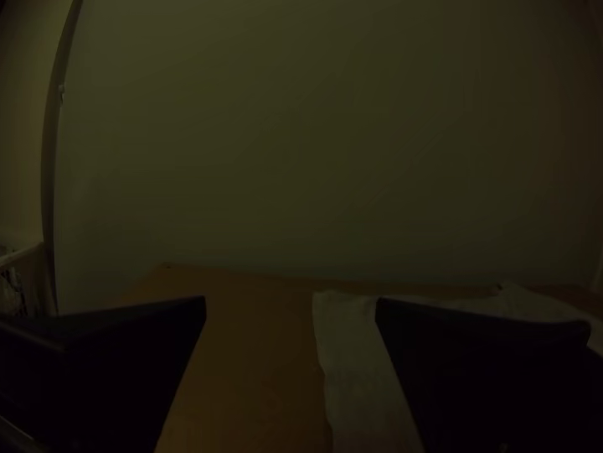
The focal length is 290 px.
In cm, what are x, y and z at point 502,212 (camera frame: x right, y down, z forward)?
(50.0, -3.6, 59.3)

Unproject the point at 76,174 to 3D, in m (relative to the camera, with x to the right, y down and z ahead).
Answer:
(-0.531, -0.125, 0.527)

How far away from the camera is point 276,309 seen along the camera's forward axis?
16.54 inches

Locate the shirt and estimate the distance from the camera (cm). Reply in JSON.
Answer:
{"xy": [359, 369], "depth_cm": 28.8}

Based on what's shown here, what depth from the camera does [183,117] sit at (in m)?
0.52

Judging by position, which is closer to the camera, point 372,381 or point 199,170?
point 372,381

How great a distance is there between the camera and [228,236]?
0.57 metres

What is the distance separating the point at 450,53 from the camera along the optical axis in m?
0.51

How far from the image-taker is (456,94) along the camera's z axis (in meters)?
0.53

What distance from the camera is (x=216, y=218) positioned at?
0.56 m

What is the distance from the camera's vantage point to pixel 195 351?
0.955 ft

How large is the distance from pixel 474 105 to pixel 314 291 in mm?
546

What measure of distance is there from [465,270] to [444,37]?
0.56 m

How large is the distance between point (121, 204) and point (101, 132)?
17.6cm

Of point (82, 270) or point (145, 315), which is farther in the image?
point (82, 270)

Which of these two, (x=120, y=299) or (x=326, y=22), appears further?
(x=326, y=22)

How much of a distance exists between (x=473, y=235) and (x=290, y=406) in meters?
0.58

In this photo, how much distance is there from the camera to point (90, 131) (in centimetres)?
51.0
